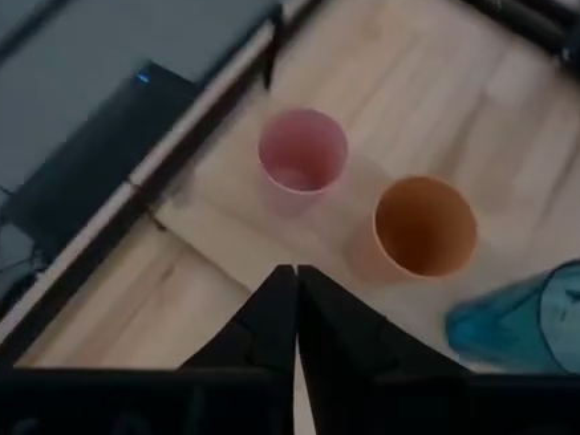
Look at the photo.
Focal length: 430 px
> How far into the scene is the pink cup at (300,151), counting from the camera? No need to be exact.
44 cm.
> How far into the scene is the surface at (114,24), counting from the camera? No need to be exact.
152 cm.
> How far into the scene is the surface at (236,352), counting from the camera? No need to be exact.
6 cm.
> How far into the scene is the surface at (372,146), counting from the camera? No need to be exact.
54 cm.
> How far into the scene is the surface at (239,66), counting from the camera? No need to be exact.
52 cm.
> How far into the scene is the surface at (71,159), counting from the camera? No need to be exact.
84 cm.
